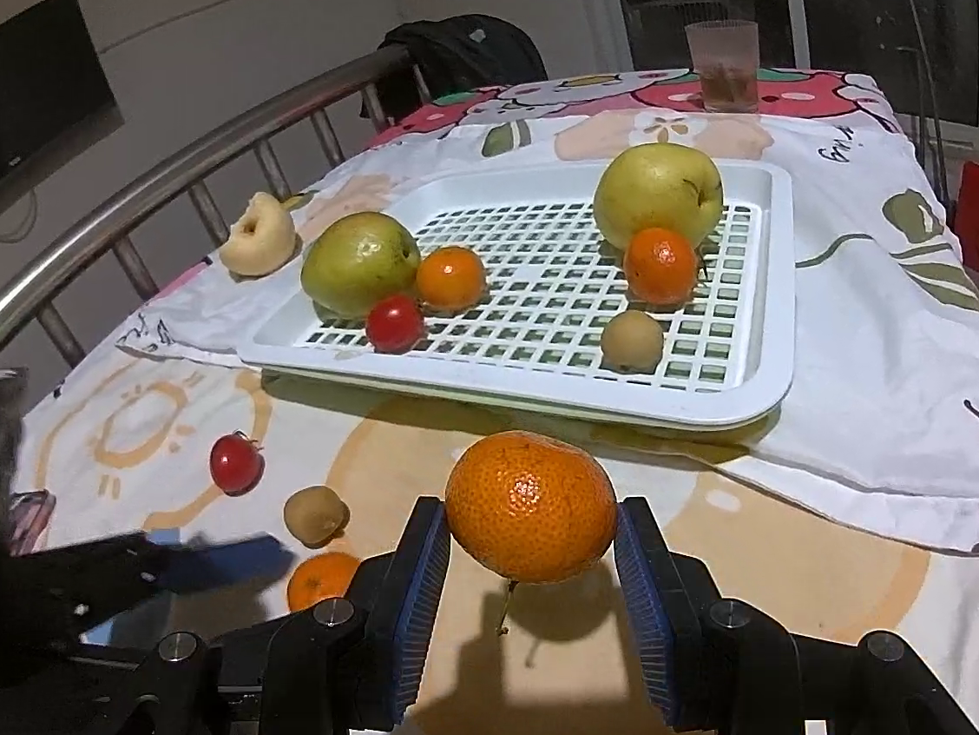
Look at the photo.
width (the orange at (x=531, y=506)): 4 centimeters
the metal railing at (x=252, y=133) ↔ the tray at (x=527, y=348) distance: 68 centimeters
front-most of the orange at (x=531, y=506), the tray at (x=527, y=348): the orange
nearer item, the metal railing at (x=252, y=133) vs the large green fruit at (x=363, y=258): the large green fruit
